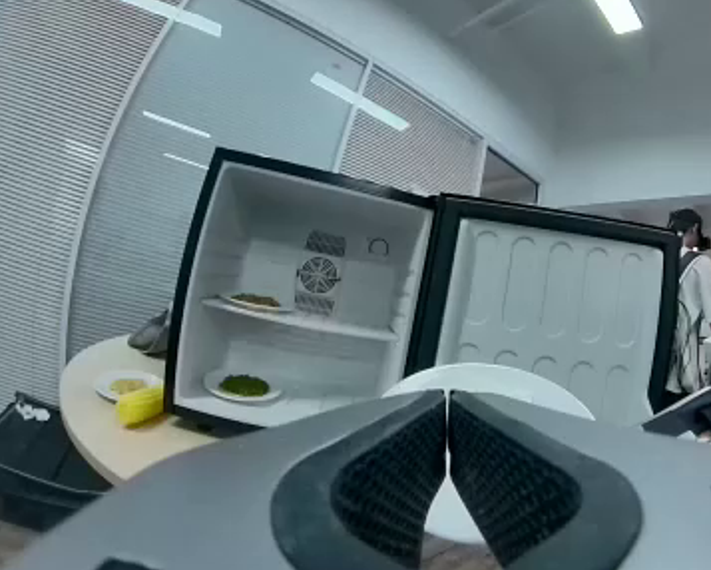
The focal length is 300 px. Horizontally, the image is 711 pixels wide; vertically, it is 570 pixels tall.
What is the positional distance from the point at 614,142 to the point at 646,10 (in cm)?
117.2

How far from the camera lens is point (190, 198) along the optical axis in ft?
4.478

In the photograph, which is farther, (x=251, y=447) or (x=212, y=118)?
(x=212, y=118)

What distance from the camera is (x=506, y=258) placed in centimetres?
41.3

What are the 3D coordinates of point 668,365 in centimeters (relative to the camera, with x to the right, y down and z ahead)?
(43.4, 14.0, 28.5)

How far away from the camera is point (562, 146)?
224.3 cm

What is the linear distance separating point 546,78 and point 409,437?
11.332 feet

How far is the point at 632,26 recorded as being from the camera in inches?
33.25

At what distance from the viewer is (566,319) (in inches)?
14.69

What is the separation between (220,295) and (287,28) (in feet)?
5.298

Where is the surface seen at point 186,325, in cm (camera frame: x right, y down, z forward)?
(-28.2, 7.1, 50.3)

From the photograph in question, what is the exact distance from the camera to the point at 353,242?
702mm

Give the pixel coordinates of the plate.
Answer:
[500,381]

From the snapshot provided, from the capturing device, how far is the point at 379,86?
1633 millimetres

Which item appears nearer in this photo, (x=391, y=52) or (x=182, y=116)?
(x=182, y=116)

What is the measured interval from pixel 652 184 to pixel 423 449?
9.144 feet

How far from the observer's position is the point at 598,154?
1.920 m

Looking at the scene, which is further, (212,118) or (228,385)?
(212,118)
